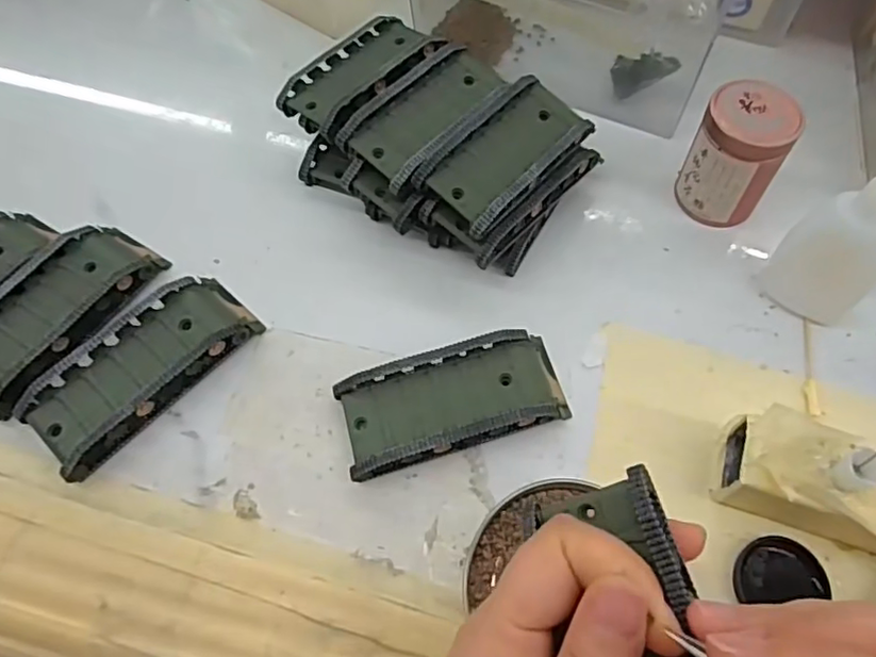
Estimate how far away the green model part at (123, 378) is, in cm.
28.2
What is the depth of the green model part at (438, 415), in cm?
27.9
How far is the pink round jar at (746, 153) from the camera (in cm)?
32.4
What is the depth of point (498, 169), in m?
0.297
